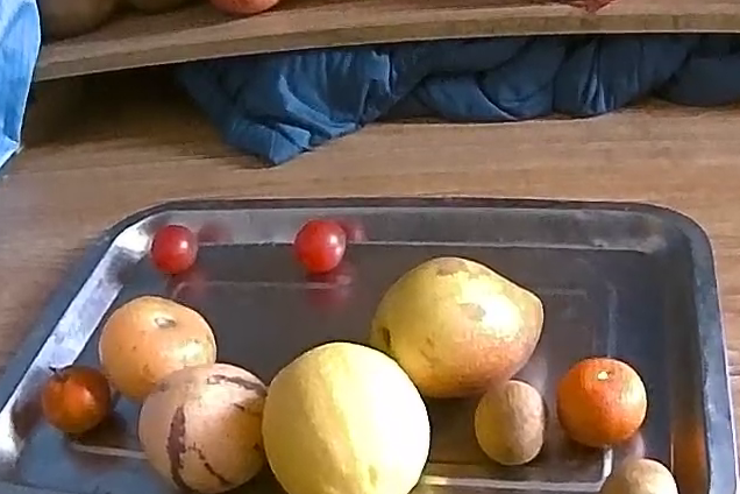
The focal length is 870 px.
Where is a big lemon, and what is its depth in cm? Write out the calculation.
Location: (346, 430)
Edge pixels: (279, 482), (412, 382)
Apparent size = √((412 - 279)² + (482 - 382)²) = 166 px
Real size ≈ 5.5 cm
Depth = focal length × real size / apparent size = 870 × 5.5 / 166 = 28.8 cm
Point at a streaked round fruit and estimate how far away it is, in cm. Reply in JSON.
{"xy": [203, 427], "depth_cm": 29.3}
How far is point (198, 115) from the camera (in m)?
0.56
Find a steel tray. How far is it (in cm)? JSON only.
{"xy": [706, 343], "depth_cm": 32.9}
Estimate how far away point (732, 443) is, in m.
0.29
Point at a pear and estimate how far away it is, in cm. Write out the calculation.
Location: (459, 327)
Edge pixels: (409, 270), (510, 378)
Apparent size = √((510 - 409)² + (378 - 270)²) = 148 px
Real size ≈ 5.4 cm
Depth = focal length × real size / apparent size = 870 × 5.4 / 148 = 31.7 cm
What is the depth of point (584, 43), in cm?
49.0
